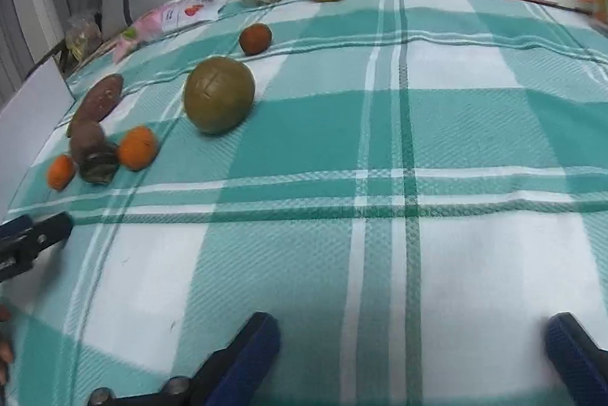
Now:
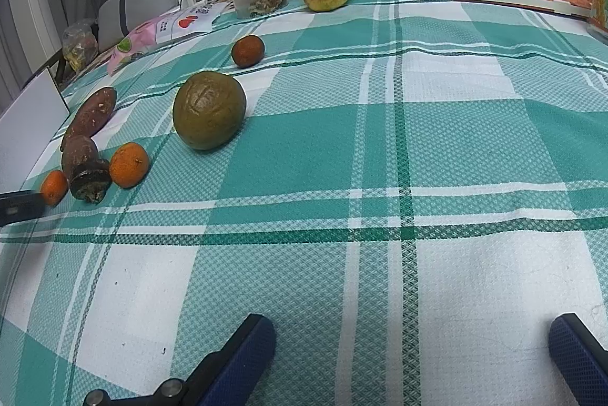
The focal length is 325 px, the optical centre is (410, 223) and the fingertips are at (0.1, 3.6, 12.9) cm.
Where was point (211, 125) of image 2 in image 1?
[221, 109]
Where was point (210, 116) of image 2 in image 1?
[220, 100]
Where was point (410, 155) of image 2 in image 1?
[414, 139]
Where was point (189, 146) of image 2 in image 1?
[199, 129]
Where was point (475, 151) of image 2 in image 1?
[476, 136]
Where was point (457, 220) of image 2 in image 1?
[459, 200]
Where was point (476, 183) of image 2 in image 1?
[477, 166]
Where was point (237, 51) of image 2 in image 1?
[245, 39]
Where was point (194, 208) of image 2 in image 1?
[204, 188]
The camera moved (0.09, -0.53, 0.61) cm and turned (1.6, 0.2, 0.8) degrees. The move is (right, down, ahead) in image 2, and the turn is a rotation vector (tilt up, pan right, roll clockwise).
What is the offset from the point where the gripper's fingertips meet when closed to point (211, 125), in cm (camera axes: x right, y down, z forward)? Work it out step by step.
Match in image 1: (221, 109)
Lens distortion: too large to triangulate
Depth by eye ~ 15.5 cm
Right of the camera ~ -11.5 cm
Down from the camera ~ -5.6 cm
From the fingertips = (right, down, depth) - fingertips = (-11.5, -5.6, 15.5) - (0.1, 3.6, 12.9) = (-11.6, -9.2, 2.6) cm
Is that point where the fingertips would close? no
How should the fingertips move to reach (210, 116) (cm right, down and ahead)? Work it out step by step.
Match in image 1: (220, 100)
Lens distortion: too large to triangulate
Depth by eye ~ 15.1 cm
Right of the camera ~ -11.3 cm
Down from the camera ~ -6.0 cm
From the fingertips = (right, down, depth) - fingertips = (-11.3, -6.0, 15.1) - (0.1, 3.6, 12.9) = (-11.4, -9.6, 2.2) cm
Is that point where the fingertips would close? no
